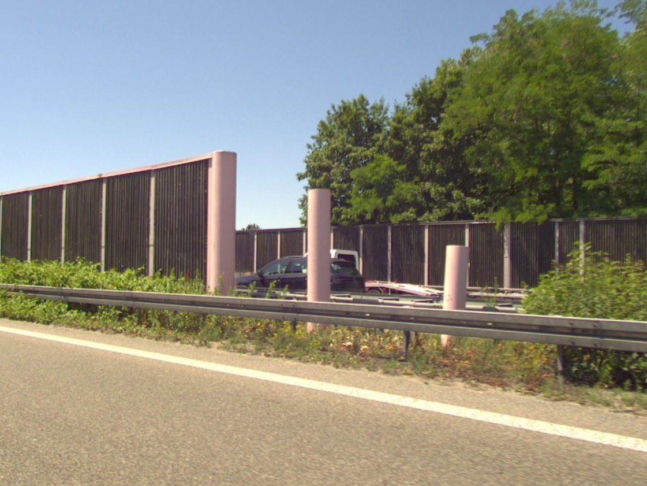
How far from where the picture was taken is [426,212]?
31.4m

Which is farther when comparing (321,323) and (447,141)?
(447,141)

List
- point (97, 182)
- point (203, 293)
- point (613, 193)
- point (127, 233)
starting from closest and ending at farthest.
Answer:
point (203, 293)
point (127, 233)
point (97, 182)
point (613, 193)

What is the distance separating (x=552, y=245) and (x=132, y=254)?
66.2ft

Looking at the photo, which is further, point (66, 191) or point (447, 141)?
point (447, 141)

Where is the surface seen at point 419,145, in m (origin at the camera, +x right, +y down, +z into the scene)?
(5.09, -5.10, 31.62)

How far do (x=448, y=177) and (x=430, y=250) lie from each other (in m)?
3.99

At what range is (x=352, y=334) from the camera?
9065 mm

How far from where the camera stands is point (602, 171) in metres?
26.3

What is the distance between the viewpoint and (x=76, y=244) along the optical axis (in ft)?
49.1

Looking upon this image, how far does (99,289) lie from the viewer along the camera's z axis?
38.9 feet

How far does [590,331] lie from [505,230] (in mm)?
22096

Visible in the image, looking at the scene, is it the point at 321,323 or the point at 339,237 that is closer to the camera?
the point at 321,323

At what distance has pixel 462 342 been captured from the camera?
804cm

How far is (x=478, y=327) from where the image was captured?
6955 millimetres

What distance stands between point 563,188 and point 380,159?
30.9 feet

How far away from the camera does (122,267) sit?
44.9 feet

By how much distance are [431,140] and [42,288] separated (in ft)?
77.5

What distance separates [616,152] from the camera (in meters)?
24.6

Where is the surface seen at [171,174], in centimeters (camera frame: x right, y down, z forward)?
(-342, -148, 1263)

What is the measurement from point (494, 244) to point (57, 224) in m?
19.7

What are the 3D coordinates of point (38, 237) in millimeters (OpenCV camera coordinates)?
(-8362, -158, 16227)

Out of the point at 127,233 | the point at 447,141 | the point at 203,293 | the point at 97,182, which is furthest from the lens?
the point at 447,141
